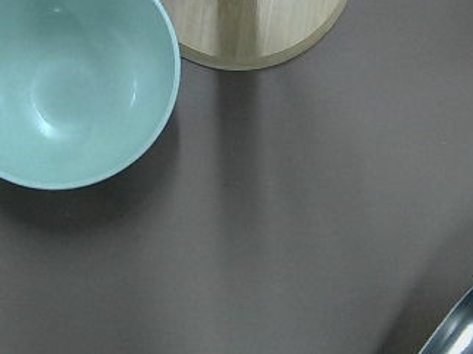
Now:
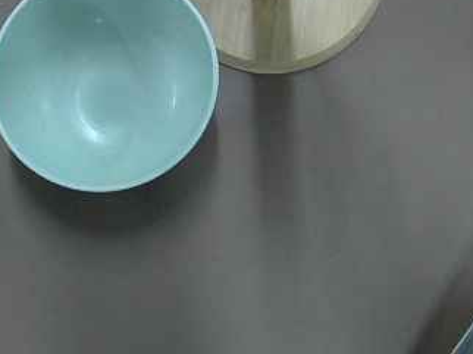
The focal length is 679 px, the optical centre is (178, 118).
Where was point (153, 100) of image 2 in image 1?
[112, 95]
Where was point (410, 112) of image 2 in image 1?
[376, 113]
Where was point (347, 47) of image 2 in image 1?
[314, 45]
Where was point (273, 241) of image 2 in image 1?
[234, 243]
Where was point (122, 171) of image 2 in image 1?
[78, 168]
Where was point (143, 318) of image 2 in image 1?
[97, 321]
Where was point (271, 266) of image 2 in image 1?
[230, 269]
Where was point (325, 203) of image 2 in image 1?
[288, 205]
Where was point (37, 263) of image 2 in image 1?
out of view
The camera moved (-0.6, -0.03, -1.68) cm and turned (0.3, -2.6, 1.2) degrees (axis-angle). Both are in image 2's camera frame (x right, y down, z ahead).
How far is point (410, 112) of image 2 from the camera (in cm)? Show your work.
Same point in image 1: (376, 113)
Lens distortion: small
Without the rotation = (376, 113) rotated by (-0.3, 2.6, -1.2) degrees = (410, 112)
Parallax in x = 410 - 410 = 0 px, too small to triangulate
Depth by eye ≈ 44.1 cm
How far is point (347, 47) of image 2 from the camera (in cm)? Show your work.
Same point in image 1: (314, 45)
Lens distortion: small
Without the rotation = (314, 45) rotated by (-0.3, 2.6, -1.2) degrees = (345, 45)
Parallax in x = 345 - 347 = -2 px, too small to triangulate
Depth by eye ≈ 45.1 cm
